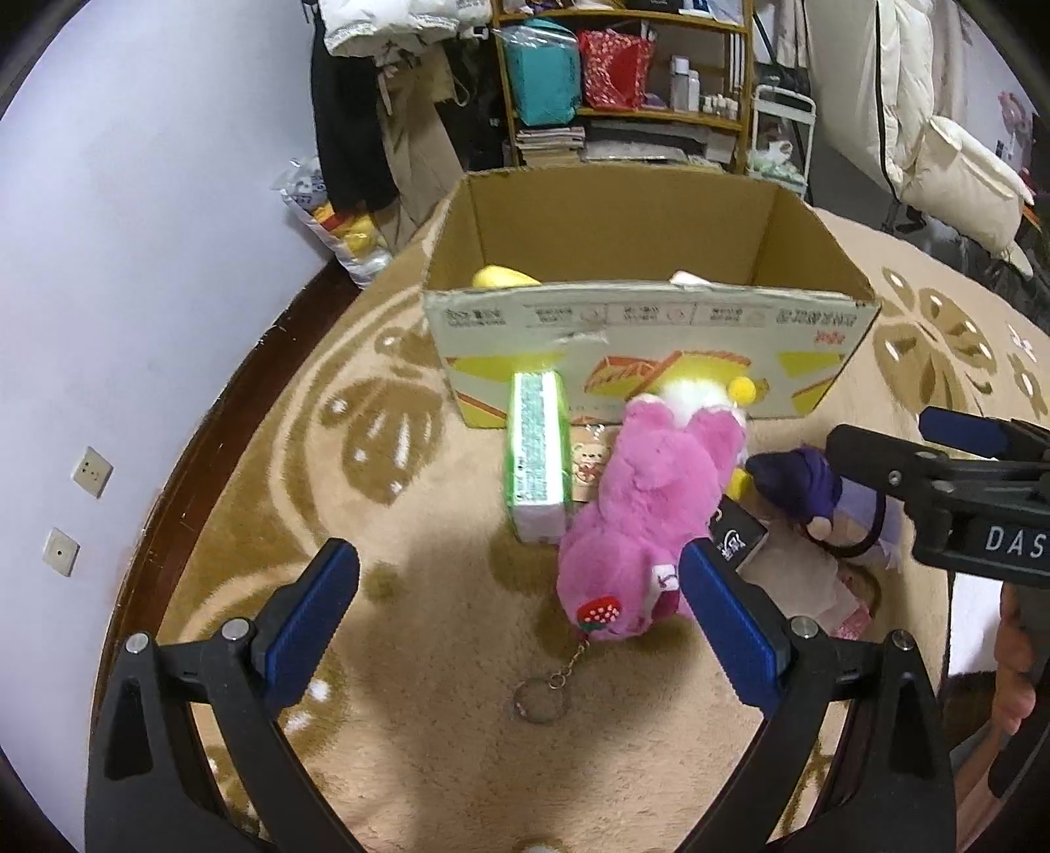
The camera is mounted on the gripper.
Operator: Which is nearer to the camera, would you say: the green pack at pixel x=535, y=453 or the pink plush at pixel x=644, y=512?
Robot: pink plush
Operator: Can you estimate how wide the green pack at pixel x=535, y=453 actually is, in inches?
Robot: 1.2
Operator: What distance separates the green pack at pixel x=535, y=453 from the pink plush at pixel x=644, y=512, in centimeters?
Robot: 5.4
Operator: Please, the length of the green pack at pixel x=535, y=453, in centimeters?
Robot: 8.6
